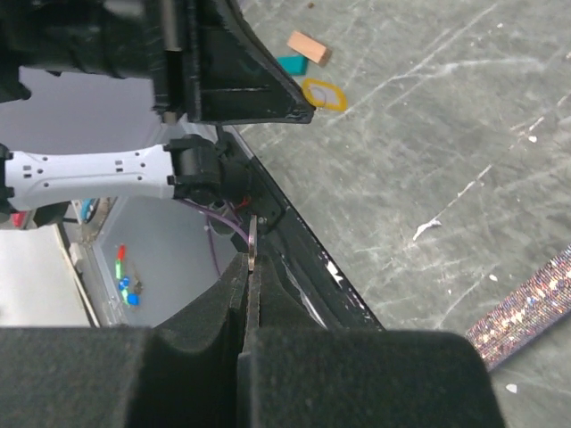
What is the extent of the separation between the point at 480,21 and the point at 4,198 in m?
0.575

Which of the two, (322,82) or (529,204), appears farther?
(322,82)

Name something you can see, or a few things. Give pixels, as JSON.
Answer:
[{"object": "keyring", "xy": [252, 237]}]

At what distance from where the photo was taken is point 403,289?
46.1cm

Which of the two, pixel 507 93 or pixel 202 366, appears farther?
pixel 507 93

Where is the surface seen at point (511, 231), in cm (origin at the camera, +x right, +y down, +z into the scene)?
(22.5, 1.7, 39.5)

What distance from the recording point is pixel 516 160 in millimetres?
397

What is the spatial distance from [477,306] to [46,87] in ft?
2.385

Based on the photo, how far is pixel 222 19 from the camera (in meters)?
0.225

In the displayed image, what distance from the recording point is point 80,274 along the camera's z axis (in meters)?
2.748

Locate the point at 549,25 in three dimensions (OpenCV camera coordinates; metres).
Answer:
(0.257, -0.185, 0.386)

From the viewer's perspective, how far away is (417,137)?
1.518 ft

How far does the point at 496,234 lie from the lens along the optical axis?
40.4 centimetres

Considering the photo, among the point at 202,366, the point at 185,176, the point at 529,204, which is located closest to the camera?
the point at 202,366

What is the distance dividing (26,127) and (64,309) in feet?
7.387

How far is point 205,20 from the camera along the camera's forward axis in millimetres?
228

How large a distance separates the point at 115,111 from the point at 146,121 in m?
0.071

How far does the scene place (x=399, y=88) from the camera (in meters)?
0.481
